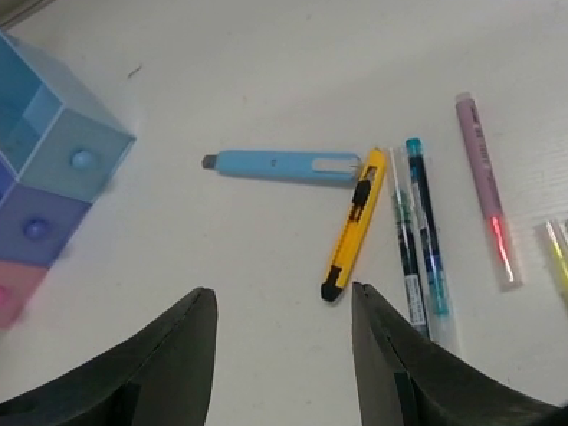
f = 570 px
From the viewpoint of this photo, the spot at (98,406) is 2.8 in away.
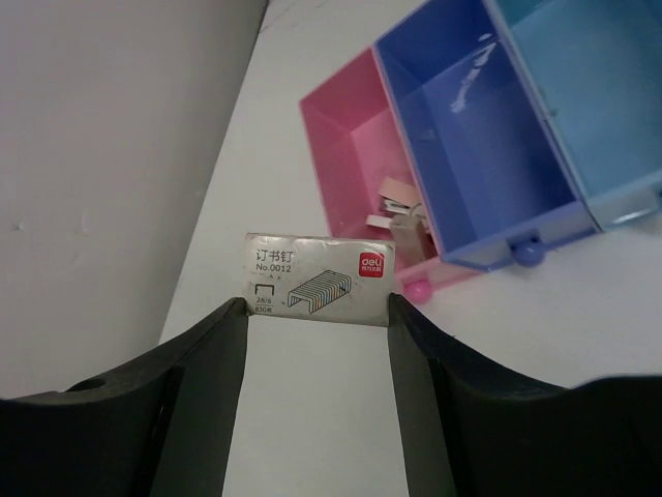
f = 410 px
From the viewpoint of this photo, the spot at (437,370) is 3.2 in away.
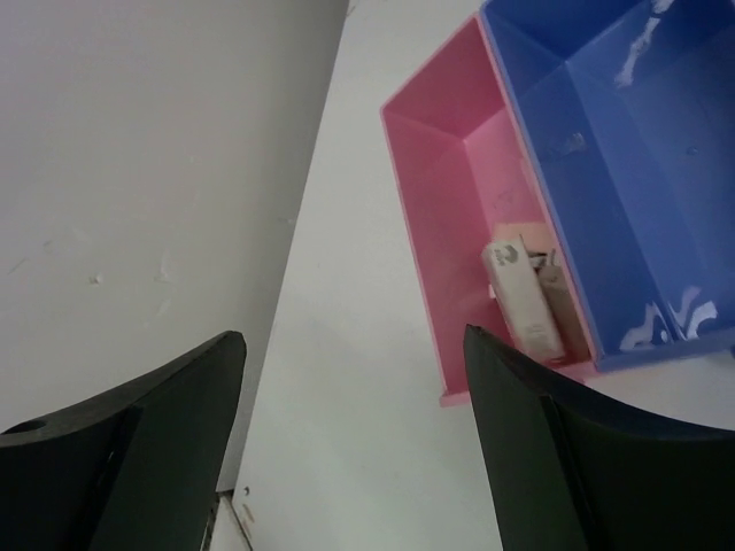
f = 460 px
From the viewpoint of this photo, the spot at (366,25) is 15.8 in away.
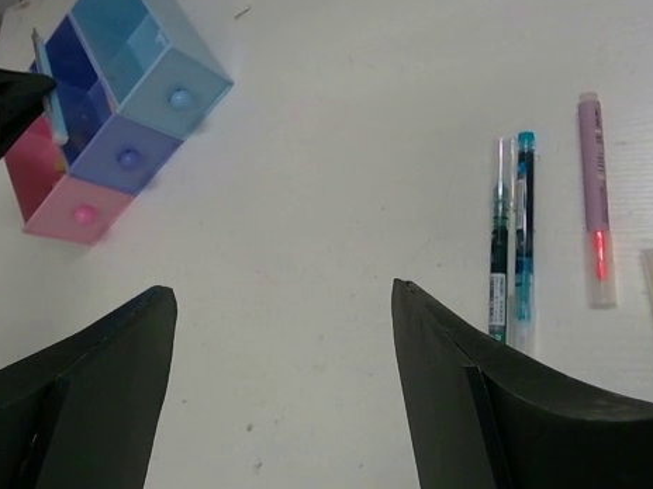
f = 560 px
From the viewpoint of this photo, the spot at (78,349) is 3.8 in away.
